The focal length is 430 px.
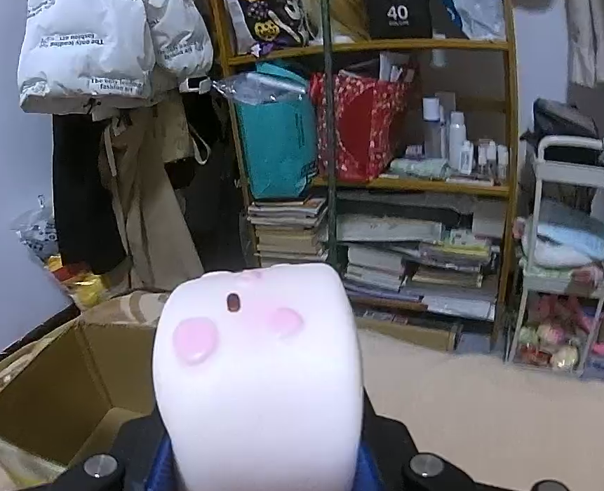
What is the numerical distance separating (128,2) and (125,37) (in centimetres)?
9.1

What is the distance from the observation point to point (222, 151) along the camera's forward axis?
4.041ft

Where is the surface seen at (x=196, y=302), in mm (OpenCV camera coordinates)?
(-26, 14, 104)

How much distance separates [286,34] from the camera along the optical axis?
3.182ft

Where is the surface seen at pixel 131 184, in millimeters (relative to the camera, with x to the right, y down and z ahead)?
(-452, -169, 1088)

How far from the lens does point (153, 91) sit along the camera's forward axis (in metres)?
0.934

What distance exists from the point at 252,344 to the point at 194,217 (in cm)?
115.4

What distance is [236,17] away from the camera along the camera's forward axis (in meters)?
0.936

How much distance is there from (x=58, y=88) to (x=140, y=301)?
1.498 feet

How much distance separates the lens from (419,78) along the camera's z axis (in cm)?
101.3

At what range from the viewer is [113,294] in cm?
116.3

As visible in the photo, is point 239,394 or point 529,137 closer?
point 239,394

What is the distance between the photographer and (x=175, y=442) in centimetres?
8.5

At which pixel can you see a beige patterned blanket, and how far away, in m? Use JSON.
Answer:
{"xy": [582, 472], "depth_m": 0.271}

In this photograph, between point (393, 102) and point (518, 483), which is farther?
point (393, 102)

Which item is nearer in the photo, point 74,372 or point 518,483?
point 518,483

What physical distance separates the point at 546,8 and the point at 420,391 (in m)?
1.065

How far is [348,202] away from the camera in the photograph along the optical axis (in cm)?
111.0
